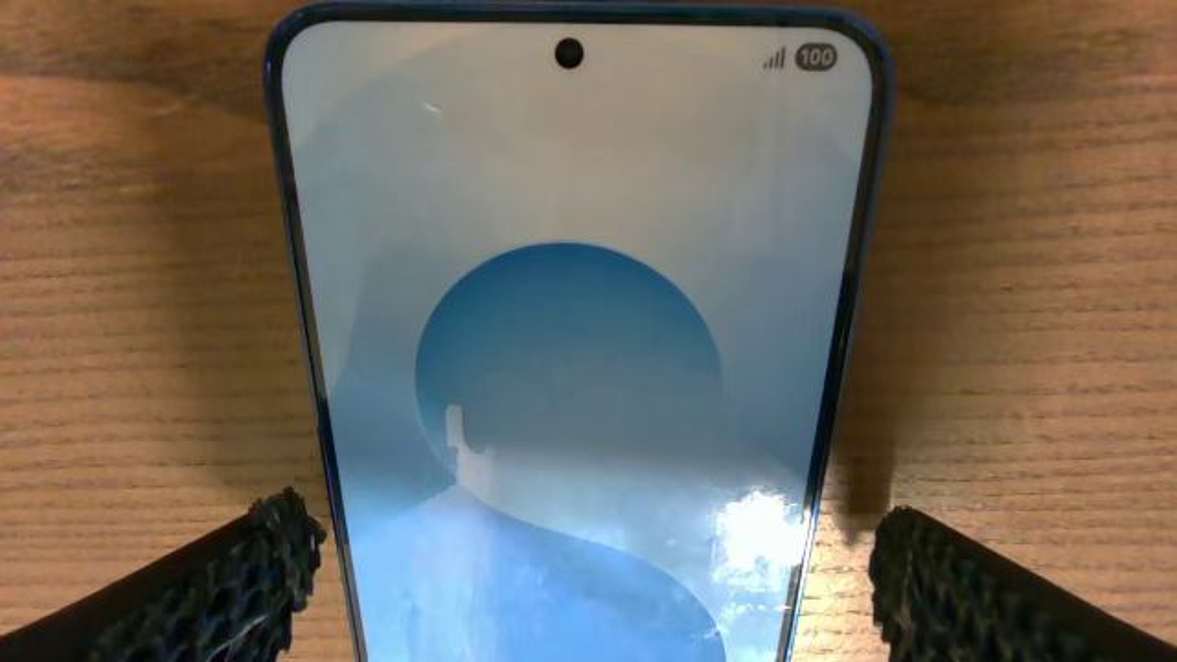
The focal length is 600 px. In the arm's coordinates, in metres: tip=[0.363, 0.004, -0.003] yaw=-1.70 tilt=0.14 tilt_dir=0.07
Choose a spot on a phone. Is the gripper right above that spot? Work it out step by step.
Phone: at (578, 173)
Going straight down, the gripper lands at: (586, 542)
Gap right in the picture ≈ -0.001 m
Gap up in the picture ≈ 0.056 m
Picture right, in the arm's axes = (cos(yaw), sin(yaw)) = (cos(-1.70), sin(-1.70)) = (-0.129, -0.992)
Picture up, in the arm's axes = (-sin(yaw), cos(yaw)) = (0.992, -0.129)
Move = gap right * picture right + gap up * picture up = -0.001 * (-0.129, -0.992) + 0.056 * (0.992, -0.129) = (0.056, -0.006) m
Goal = tip + move = (0.363, 0.004) + (0.056, -0.006) = (0.419, -0.002) m
Length of the move = sqrt(0.056^2 + (-0.006)^2) = 0.056 m
Lined up (within 0.02 m)? 0.056 >= 0.02, so no
